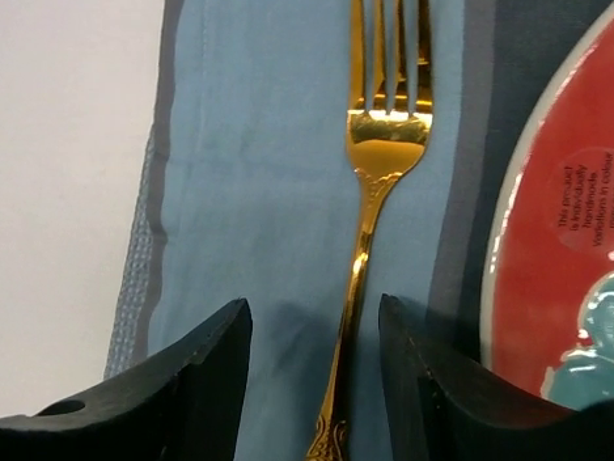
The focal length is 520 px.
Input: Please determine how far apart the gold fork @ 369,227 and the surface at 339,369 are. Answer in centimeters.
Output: About 4.1cm.
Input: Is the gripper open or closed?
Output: The gripper is open, with a gap between its two fingers.
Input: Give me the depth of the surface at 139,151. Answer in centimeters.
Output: 19.7cm.
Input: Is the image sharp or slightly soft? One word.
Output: Soft
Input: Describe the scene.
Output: A gold-coloured fork lies on a blue cloth with a grey border, between the black fingers of a gripper. On the right is part of a round red item with a pale rim, light blue patches and a printed label. A plain pale surface fills the left side.
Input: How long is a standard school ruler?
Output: About 30 centimetres
